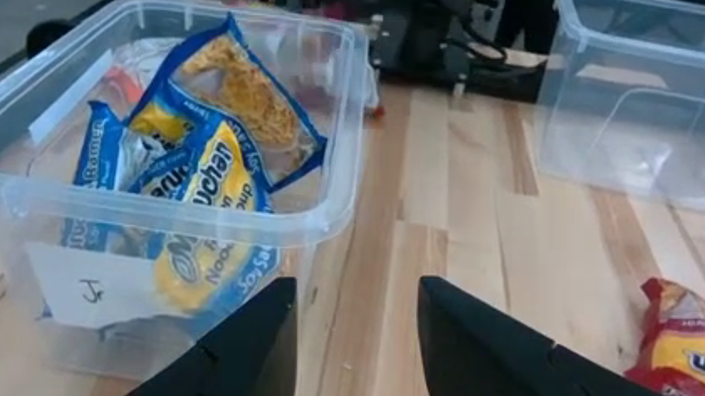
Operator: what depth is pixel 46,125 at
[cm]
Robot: 30.2 cm.
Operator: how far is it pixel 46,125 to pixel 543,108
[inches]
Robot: 20.8 in.
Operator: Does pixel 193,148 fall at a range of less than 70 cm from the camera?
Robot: Yes.
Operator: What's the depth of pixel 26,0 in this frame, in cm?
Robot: 316.2 cm.
